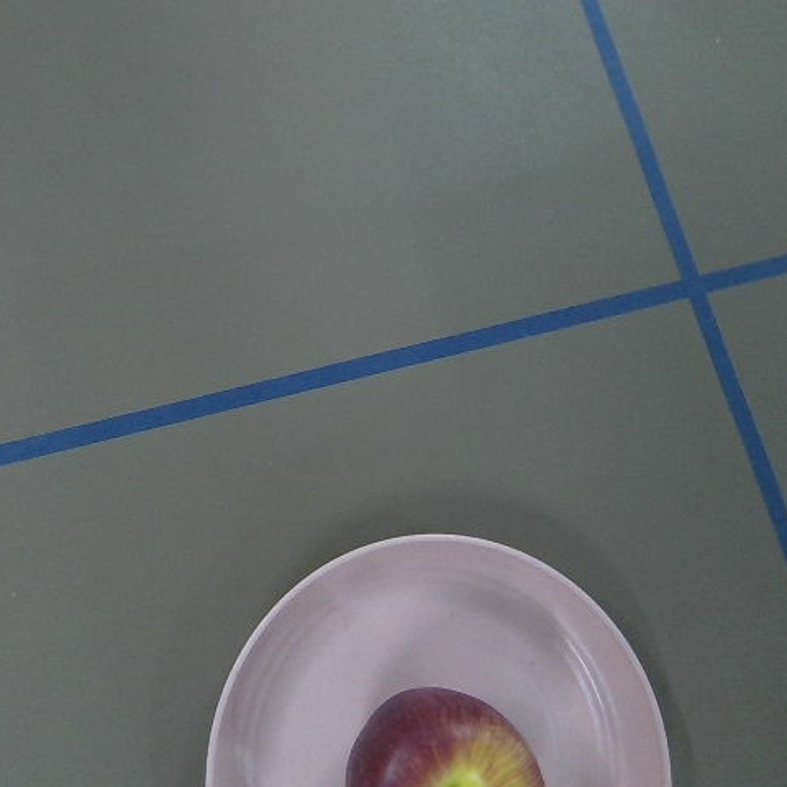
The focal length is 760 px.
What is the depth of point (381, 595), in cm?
35.6
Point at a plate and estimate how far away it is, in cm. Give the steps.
Pixel: (459, 614)
Edges: (238, 660), (636, 660)
Size in the image = 636 - 238 = 398 px
Actual size ≈ 17.9 cm
Distance from the camera = focal length · actual size / size in the image = 760 · 17.9 / 398 = 34.2 cm
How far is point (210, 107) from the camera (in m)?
0.41
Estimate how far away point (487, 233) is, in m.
0.40
